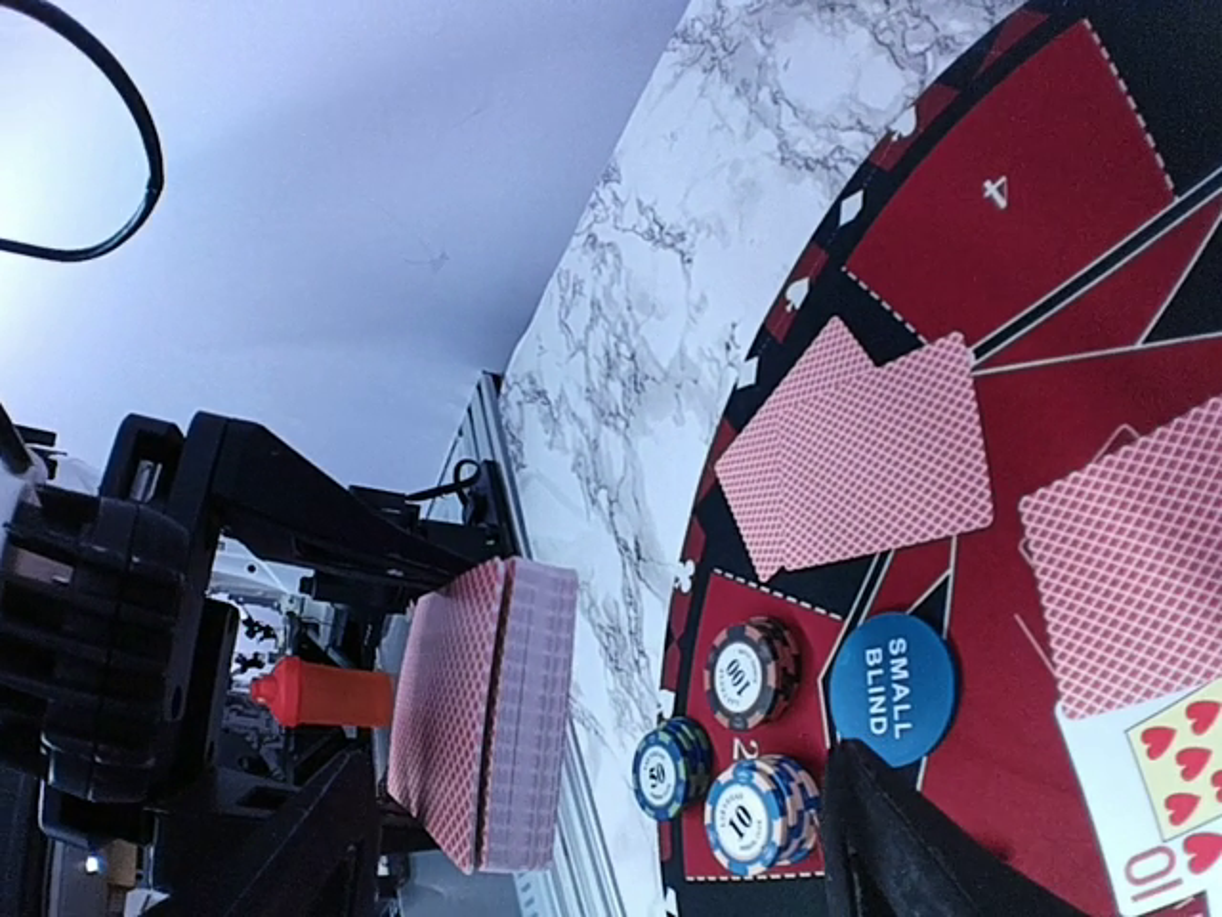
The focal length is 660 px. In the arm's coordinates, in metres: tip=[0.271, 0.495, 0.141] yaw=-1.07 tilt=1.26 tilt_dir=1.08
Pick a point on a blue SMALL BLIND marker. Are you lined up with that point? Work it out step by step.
Blue SMALL BLIND marker: at (892, 669)
Spot straight below the gripper: (989, 737)
Offset right in the picture ≈ -0.029 m
Offset up in the picture ≈ 0.026 m
Picture right, in the arm's axes = (cos(yaw), sin(yaw)) = (cos(-1.07), sin(-1.07)) = (0.480, -0.877)
Picture up, in the arm's axes = (-sin(yaw), cos(yaw)) = (0.877, 0.480)
Move = offset right * picture right + offset up * picture up = -0.029 * (0.480, -0.877) + 0.026 * (0.877, 0.480) = (0.009, 0.038) m
Target = tip + move = (0.271, 0.495) + (0.009, 0.038) = (0.280, 0.533) m
Length of the move = sqrt(0.009^2 + 0.038^2) = 0.039 m
Lined up (within 0.02 m)? 0.039 >= 0.02, so no
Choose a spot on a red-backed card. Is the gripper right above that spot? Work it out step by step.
Red-backed card: at (884, 463)
Spot straight below the gripper: (989, 737)
Offset right in the picture ≈ -0.020 m
Offset up in the picture ≈ 0.093 m
Picture right, in the arm's axes = (cos(yaw), sin(yaw)) = (cos(-1.07), sin(-1.07)) = (0.480, -0.877)
Picture up, in the arm's axes = (-sin(yaw), cos(yaw)) = (0.877, 0.480)
Move = offset right * picture right + offset up * picture up = -0.020 * (0.480, -0.877) + 0.093 * (0.877, 0.480) = (0.072, 0.062) m
Target = tip + move = (0.271, 0.495) + (0.072, 0.062) = (0.343, 0.557) m
Length of the move = sqrt(0.072^2 + 0.062^2) = 0.095 m
Lined up (within 0.02 m)? 0.095 >= 0.02, so no
